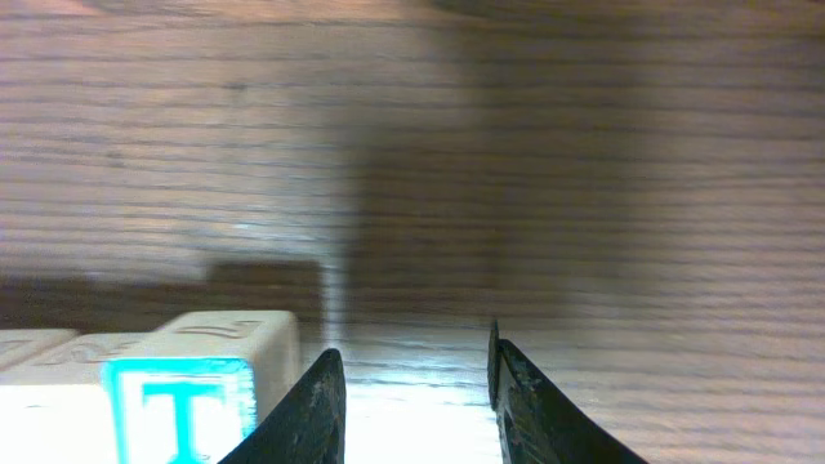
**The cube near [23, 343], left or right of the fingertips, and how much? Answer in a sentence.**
The left-right offset of the cube near [23, 343] with respect to the end effector is 98 millimeters left.

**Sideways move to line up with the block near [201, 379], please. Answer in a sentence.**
Taken left-right from the claw, the block near [201, 379] is located 41 millimeters left.

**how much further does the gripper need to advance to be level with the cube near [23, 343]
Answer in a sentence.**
The fingertips would come level with the cube near [23, 343] after a forward move of 11 millimeters.

